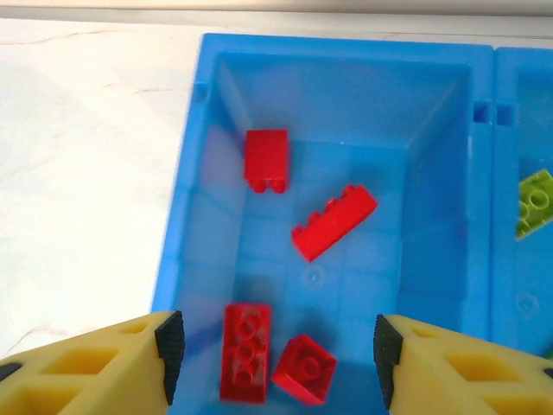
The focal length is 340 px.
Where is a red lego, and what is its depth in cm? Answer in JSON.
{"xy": [344, 213], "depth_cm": 23.5}
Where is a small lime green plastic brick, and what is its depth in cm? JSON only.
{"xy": [537, 188], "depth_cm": 23.7}
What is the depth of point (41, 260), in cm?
28.9
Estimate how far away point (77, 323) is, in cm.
27.5
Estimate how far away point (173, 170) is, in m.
0.292
